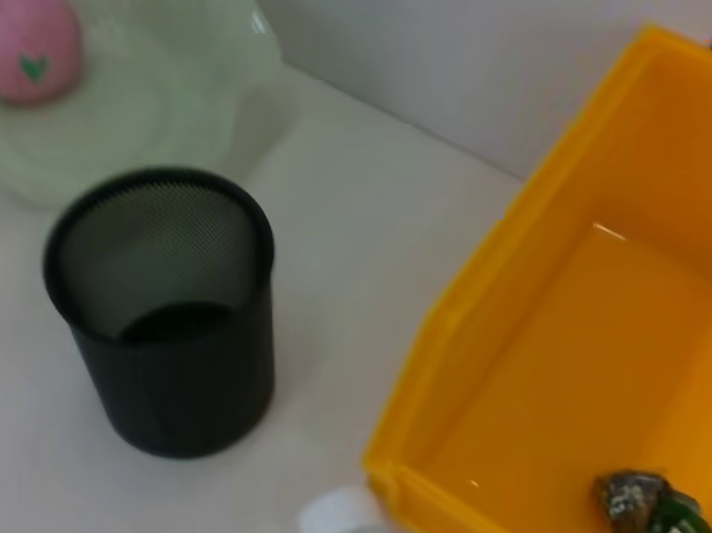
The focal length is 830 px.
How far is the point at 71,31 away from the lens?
467 millimetres

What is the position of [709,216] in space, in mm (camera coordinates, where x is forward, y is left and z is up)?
(406, -168, 24)

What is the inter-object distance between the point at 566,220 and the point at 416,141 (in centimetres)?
13.6

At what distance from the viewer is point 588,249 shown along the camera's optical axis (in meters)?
0.444

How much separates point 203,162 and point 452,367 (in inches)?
8.34

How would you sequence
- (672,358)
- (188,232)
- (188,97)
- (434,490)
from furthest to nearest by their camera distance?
(188,97)
(672,358)
(188,232)
(434,490)

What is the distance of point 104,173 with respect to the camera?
0.455 m

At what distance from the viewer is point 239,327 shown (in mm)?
300

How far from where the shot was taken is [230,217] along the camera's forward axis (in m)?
0.332

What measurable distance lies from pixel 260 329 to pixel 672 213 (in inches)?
8.71

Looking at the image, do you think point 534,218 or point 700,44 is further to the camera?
point 700,44

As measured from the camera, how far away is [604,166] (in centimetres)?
39.7

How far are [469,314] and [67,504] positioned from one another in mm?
190

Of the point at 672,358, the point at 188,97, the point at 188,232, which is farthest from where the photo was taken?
the point at 188,97

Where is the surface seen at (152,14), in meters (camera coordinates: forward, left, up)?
(0.513, 0.123, 0.153)

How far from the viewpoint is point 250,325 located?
0.306 metres

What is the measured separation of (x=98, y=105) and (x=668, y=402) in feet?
1.133

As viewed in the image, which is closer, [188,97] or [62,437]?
[62,437]

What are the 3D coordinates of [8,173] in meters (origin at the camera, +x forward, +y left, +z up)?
(0.445, 0.184, 0.049)

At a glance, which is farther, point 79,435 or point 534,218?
point 79,435

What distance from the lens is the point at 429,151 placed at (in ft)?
1.589

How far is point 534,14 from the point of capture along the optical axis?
1.295 feet

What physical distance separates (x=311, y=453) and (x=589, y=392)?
13.3cm
